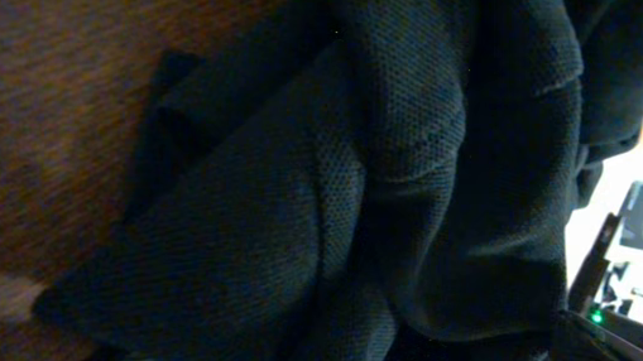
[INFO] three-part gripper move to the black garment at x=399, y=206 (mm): right 7; up 34; back 0
